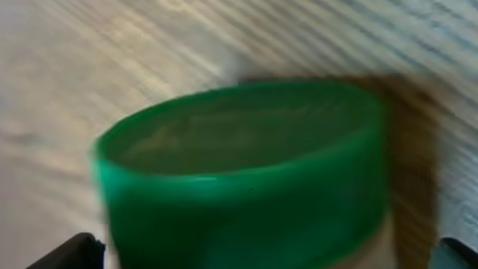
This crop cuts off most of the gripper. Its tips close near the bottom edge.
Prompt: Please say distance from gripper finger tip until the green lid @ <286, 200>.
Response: 0.5 inches

